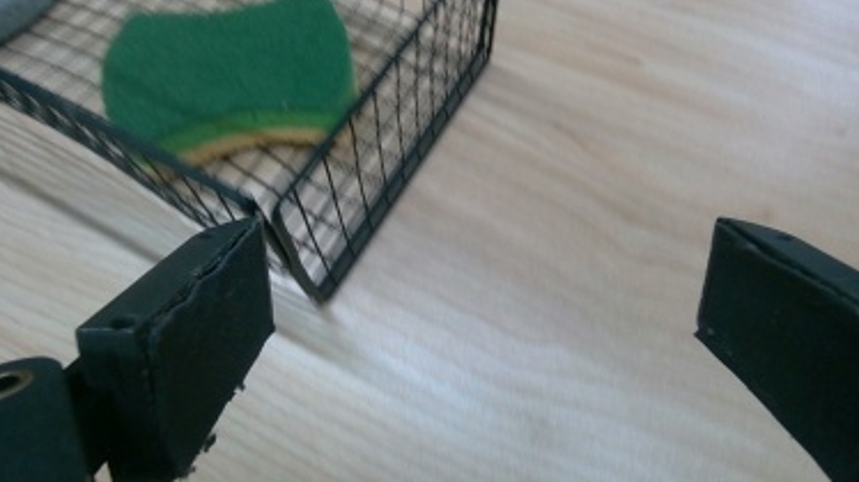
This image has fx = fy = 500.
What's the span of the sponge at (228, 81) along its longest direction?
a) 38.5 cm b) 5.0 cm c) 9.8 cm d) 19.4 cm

c

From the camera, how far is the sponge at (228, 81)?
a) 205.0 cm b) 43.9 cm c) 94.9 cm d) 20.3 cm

d

